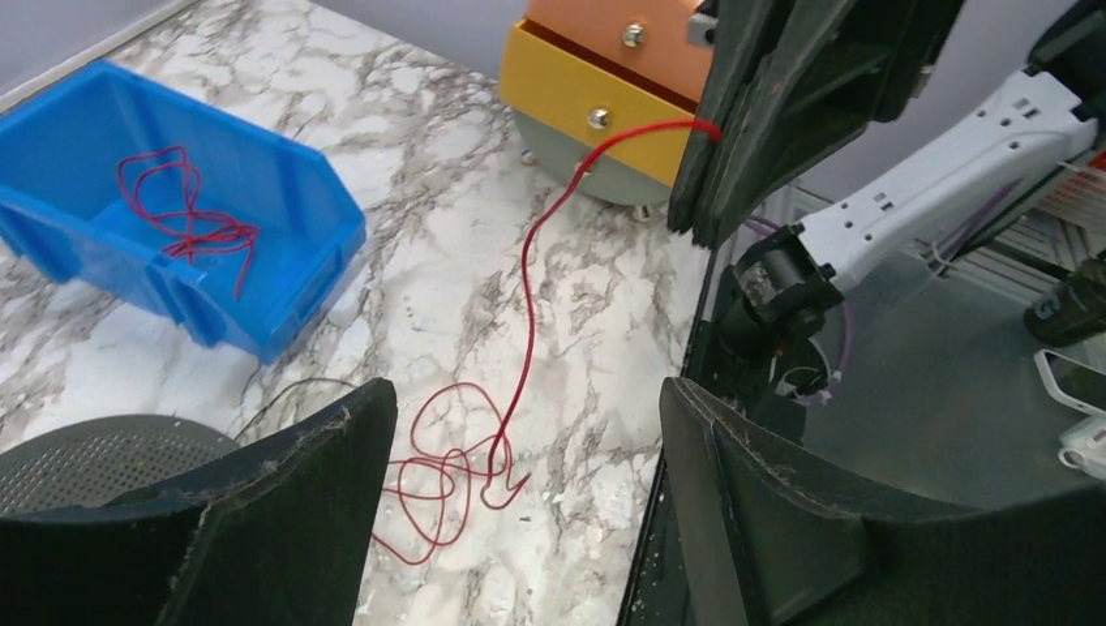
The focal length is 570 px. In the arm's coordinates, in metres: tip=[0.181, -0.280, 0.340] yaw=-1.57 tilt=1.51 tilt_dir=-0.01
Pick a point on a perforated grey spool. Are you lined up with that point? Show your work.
Perforated grey spool: pixel (102, 457)
Going straight down, the gripper lands at: (451, 607)
Gap right in the picture ≈ -0.227 m
Gap up in the picture ≈ 0.065 m
Picture right, in the arm's axes = (cos(yaw), sin(yaw)) = (cos(-1.57), sin(-1.57)) = (0.001, -1.000)
Picture up, in the arm's axes = (-sin(yaw), cos(yaw)) = (1.000, 0.001)
Move = gap right × picture right + gap up × picture up = -0.227 × (0.001, -1.000) + 0.065 × (1.000, 0.001) = (0.065, 0.227) m
Target = tip + move = (0.181, -0.280) + (0.065, 0.227) = (0.246, -0.053) m
Distance to move = √(0.065² + 0.227²) = 0.236 m
Lined up (within 0.02 m)? 0.236 ≥ 0.02, so no
